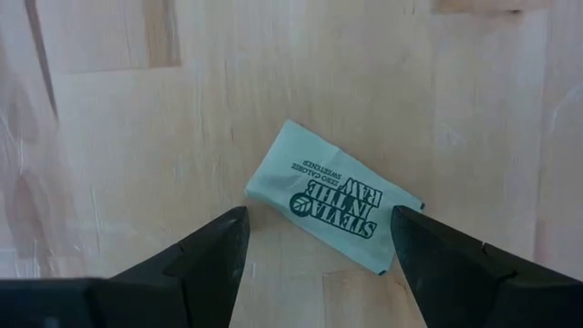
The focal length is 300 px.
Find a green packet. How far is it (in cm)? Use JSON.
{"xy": [329, 194], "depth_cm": 10.4}
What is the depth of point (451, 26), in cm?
9.9
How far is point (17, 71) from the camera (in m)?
0.092
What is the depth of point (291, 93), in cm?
9.9
